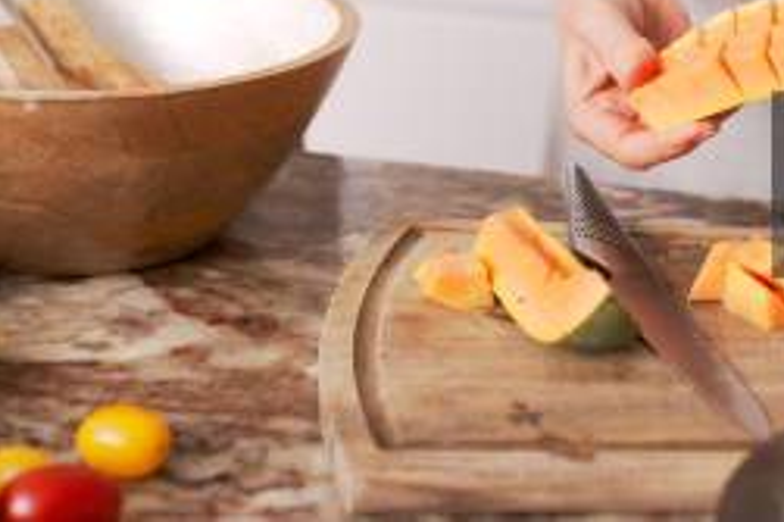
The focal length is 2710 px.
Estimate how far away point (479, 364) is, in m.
1.165
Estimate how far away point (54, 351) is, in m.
1.194
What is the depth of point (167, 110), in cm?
120.2
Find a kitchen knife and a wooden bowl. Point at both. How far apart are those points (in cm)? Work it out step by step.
Kitchen knife: pixel (657, 304), depth ≈ 119.6 cm
Wooden bowl: pixel (79, 135), depth ≈ 119.6 cm
Difference in the image plane ≈ 26.6 cm
Depth difference = 119.6 − 119.6 = 0.0 cm
Distance = √(difference in the image plane² + depth difference²) = √(26.6² + 0.0²) = 26.6 cm
